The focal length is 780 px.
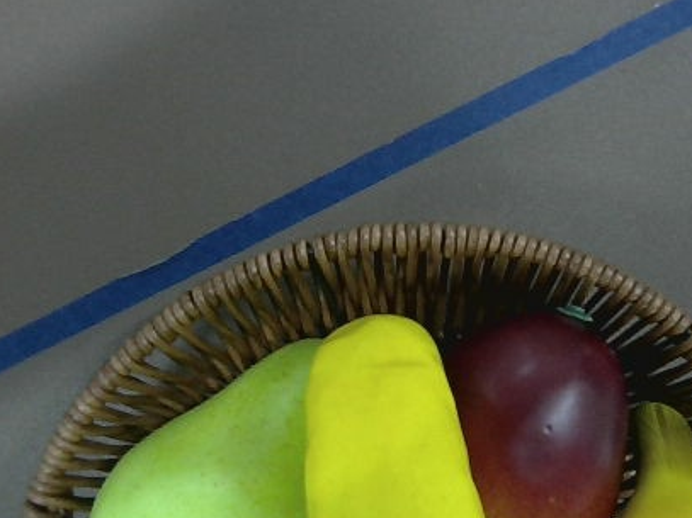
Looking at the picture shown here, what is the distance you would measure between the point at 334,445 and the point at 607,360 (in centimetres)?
8.4

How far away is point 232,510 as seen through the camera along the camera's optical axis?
19.0 centimetres

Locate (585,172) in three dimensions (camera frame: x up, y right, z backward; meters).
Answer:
(0.029, 0.079, -0.254)

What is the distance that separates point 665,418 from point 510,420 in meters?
0.057

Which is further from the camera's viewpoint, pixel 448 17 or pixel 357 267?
pixel 448 17

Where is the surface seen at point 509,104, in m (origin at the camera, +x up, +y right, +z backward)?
(0.050, 0.053, -0.254)

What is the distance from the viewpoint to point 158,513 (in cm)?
19.3

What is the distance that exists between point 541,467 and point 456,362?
36 millimetres

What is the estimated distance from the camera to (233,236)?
0.858 feet

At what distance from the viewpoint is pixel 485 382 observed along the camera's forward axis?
0.201 meters

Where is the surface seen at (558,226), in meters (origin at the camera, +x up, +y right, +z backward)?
(0.011, 0.070, -0.255)

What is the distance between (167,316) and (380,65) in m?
0.105

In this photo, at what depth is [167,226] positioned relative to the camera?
0.862 ft

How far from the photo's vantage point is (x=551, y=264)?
0.214 metres

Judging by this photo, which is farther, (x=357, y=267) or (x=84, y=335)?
(x=84, y=335)

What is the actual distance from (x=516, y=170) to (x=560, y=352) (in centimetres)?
7.6

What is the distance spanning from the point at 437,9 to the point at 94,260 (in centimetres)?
13.8

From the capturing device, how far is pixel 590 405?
19.8 centimetres

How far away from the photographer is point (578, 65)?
252 mm

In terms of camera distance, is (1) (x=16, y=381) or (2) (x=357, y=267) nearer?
(2) (x=357, y=267)

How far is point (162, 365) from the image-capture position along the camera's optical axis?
23.2 centimetres
